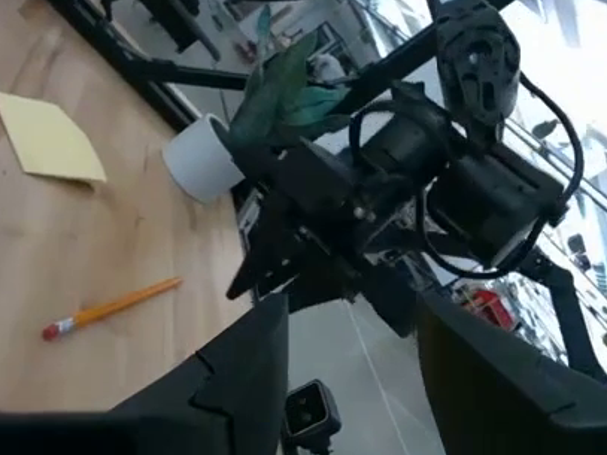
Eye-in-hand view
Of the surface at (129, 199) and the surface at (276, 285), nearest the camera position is the surface at (276, 285).
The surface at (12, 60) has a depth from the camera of 17.7 in.
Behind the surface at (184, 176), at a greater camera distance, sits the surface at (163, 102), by 4.8 in.
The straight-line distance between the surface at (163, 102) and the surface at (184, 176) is 7.5 in.
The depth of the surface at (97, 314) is 13.4 in.
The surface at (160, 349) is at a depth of 15.1 in.
